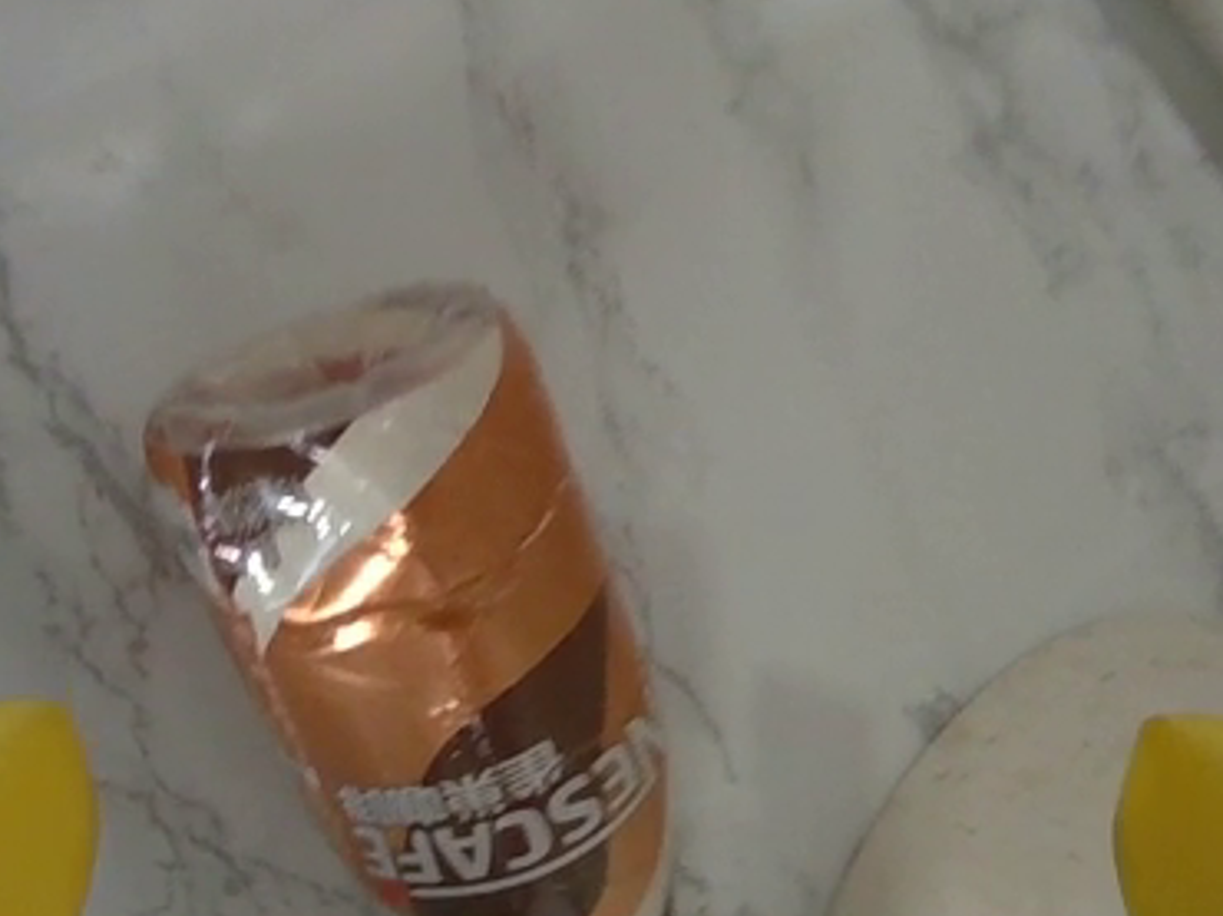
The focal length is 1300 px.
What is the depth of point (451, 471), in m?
0.166
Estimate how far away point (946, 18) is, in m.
0.297
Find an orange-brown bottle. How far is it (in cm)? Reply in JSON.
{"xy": [434, 679], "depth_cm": 17.1}
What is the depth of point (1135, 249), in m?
0.327
